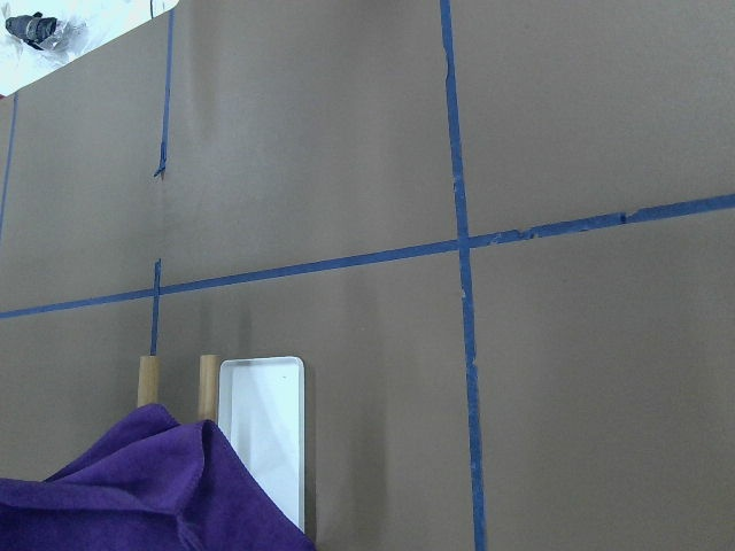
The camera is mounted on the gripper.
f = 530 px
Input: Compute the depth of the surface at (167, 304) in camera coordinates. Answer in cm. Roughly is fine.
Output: 65 centimeters.
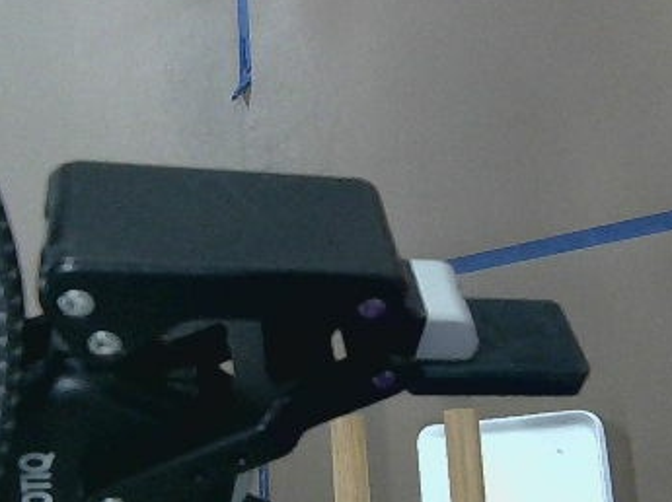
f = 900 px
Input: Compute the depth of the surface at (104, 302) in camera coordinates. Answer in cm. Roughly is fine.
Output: 14 centimeters.
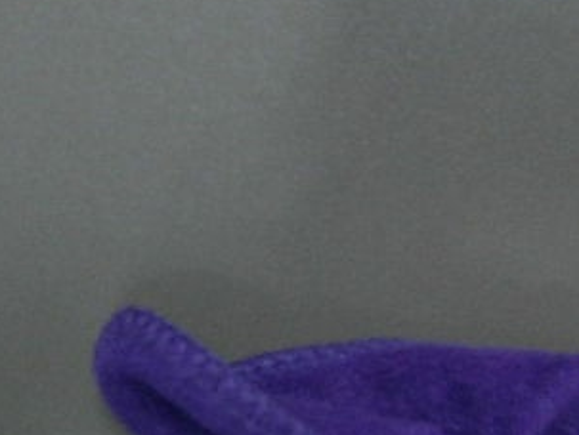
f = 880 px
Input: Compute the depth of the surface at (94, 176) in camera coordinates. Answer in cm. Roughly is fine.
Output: 18 centimeters.
